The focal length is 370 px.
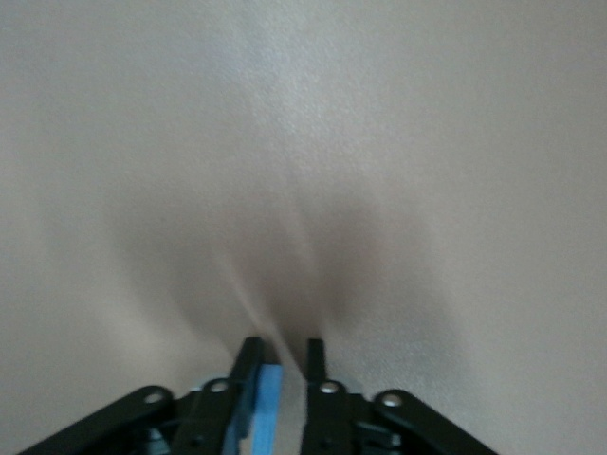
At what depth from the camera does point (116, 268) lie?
15.0cm

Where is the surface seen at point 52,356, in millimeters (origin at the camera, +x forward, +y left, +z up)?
(155, 108, -53)

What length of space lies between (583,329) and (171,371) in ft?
0.575

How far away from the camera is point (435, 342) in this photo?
0.505 feet

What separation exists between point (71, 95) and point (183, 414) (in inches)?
4.92

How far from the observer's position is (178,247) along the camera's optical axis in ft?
0.488

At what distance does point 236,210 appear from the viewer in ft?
0.482

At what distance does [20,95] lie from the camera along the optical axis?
141 mm

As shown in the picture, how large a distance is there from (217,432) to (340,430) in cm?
3.1

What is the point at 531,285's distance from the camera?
15.1cm

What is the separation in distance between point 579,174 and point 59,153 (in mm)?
207

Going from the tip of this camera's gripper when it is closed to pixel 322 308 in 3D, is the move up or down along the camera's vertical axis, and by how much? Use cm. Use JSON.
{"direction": "up", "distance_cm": 3.0}

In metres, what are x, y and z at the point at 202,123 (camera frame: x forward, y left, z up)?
(0.143, 0.040, 0.042)

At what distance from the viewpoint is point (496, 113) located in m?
0.142

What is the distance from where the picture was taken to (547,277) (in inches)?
5.92

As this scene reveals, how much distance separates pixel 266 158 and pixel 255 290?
0.053 meters

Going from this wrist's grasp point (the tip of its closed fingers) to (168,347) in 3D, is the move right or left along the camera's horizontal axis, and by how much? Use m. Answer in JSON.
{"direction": "left", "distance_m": 0.048}

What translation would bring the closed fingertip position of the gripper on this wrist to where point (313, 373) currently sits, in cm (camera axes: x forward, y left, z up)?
(-3.4, -1.3, 1.2)

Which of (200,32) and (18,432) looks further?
(18,432)

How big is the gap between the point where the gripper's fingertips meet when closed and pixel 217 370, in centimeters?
2.9

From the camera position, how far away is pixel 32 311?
0.500 feet

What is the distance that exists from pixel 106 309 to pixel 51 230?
0.127ft

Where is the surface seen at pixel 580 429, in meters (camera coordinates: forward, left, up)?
(0.159, -0.119, -0.086)
